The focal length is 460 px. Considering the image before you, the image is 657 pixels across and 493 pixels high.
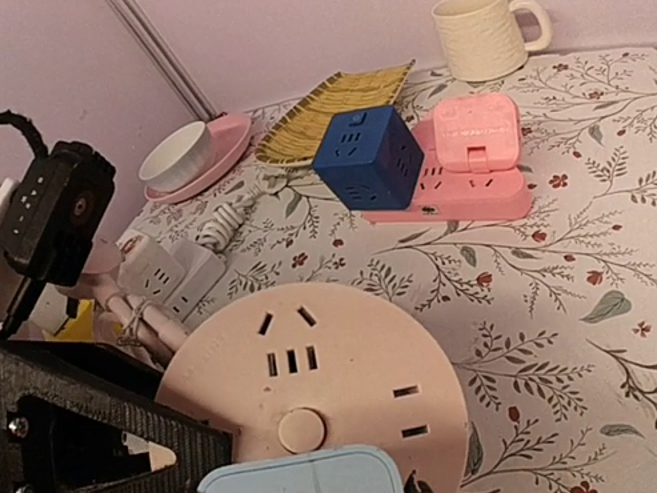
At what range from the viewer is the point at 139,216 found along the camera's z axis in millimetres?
681

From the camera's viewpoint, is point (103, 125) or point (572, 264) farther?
point (103, 125)

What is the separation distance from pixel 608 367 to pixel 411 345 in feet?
0.526

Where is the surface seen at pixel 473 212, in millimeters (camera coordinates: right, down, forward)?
(110, -26, 333)

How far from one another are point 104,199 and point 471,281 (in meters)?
0.239

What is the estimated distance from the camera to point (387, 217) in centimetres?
38.1

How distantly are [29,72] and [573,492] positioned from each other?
2.686 feet

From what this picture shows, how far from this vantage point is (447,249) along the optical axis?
338 millimetres

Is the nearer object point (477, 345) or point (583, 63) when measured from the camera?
point (477, 345)

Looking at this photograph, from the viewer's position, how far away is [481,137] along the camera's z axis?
0.311 m

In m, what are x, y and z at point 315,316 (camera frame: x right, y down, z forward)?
(-0.004, 0.022, 0.144)

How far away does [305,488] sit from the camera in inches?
3.11

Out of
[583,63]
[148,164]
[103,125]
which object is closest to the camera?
[583,63]

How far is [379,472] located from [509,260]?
25.5 centimetres

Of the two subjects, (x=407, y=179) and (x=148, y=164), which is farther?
(x=148, y=164)

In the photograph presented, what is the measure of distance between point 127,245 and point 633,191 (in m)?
0.434

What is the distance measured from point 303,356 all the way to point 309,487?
59 mm

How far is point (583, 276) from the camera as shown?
26.4cm

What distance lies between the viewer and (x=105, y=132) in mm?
699

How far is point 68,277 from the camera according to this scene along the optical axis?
0.517 ft

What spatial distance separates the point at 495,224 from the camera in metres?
0.331

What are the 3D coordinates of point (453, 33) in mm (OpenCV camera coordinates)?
(139, -233, 451)

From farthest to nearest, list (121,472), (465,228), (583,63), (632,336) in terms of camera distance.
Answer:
(583,63) > (465,228) > (632,336) > (121,472)
